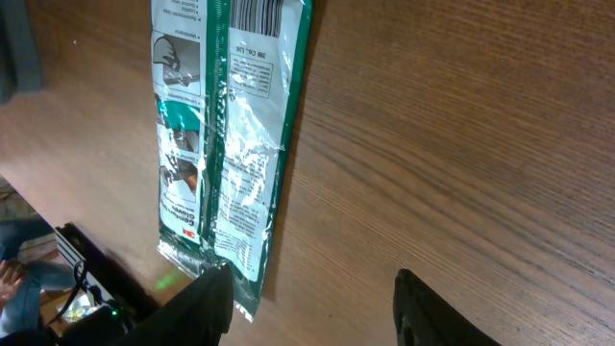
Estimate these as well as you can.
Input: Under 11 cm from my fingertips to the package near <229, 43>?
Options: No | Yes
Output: No
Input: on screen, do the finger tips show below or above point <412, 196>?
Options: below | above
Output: below
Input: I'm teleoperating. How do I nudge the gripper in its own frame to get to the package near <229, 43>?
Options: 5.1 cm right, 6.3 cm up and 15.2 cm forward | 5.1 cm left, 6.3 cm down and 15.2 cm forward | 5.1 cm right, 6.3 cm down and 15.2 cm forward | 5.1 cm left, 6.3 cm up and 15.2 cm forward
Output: 5.1 cm left, 6.3 cm up and 15.2 cm forward
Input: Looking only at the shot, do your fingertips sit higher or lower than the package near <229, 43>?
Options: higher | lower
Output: lower
